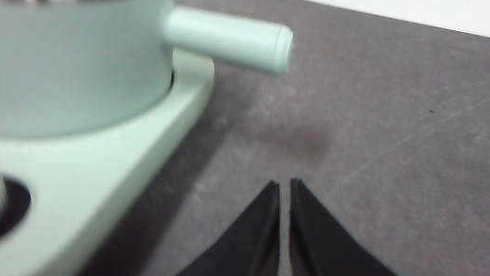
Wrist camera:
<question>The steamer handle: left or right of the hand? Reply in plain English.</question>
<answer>Left for the steamer handle.</answer>
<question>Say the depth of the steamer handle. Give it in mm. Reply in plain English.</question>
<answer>259 millimetres.</answer>
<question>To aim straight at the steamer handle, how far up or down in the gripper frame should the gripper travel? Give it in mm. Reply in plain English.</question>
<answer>That's 9 millimetres up, gripper frame.</answer>
